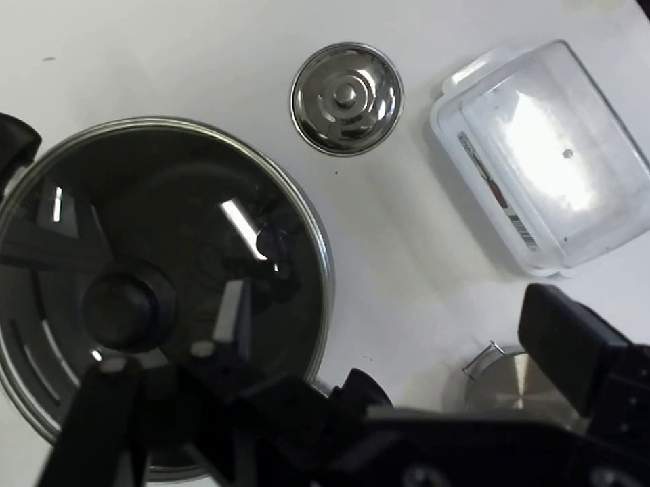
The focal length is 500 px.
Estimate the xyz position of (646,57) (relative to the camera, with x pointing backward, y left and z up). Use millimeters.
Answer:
(-401, -247, 144)

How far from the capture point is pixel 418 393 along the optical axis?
16.92 inches

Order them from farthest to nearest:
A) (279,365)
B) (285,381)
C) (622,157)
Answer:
(279,365) → (622,157) → (285,381)

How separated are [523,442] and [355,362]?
34.8 centimetres

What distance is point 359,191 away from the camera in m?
0.429

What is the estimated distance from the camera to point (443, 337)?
0.426m

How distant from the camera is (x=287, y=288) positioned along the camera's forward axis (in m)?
0.423

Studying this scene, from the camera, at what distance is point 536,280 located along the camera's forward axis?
1.366ft

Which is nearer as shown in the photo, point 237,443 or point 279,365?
point 237,443

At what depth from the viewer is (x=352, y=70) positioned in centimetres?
42.1

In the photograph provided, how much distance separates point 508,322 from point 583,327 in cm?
30.0

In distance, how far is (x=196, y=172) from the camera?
1.351 ft

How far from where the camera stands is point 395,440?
0.081 meters

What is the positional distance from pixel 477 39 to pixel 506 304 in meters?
0.217

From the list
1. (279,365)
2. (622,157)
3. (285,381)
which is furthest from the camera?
(279,365)

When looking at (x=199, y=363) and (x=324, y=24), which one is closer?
(x=199, y=363)

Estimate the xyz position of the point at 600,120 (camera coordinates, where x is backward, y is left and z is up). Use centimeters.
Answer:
(-33.5, -17.7, 7.9)

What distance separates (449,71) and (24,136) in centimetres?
34.0

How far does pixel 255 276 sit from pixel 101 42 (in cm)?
26.2

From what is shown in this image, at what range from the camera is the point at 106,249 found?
17.21 inches

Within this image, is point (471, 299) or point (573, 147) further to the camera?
point (471, 299)

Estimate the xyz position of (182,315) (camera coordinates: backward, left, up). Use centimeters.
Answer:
(-44.3, 13.0, -6.6)

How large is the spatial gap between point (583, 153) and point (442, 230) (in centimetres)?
12.2
